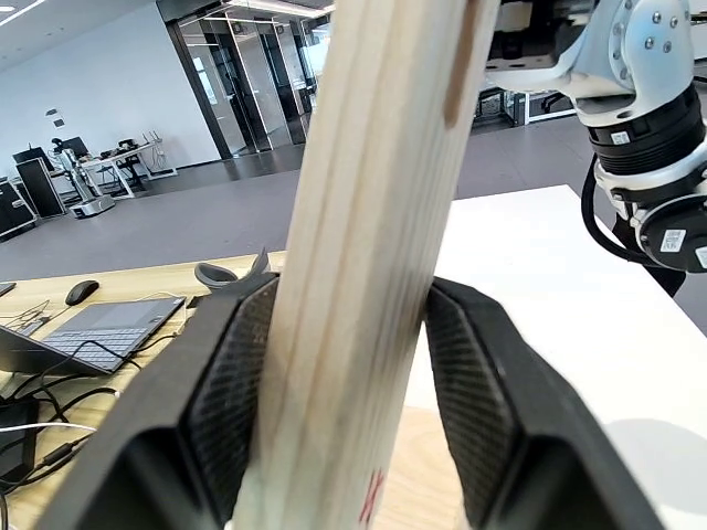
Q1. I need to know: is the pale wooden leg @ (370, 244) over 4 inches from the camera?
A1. no

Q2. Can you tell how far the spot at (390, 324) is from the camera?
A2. Maybe 2.9 inches.

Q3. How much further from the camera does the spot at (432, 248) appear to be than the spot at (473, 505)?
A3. Around 0.8 inches deeper.

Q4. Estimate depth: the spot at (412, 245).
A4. 2.9 inches from the camera.

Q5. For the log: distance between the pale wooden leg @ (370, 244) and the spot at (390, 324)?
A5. 0.8 inches

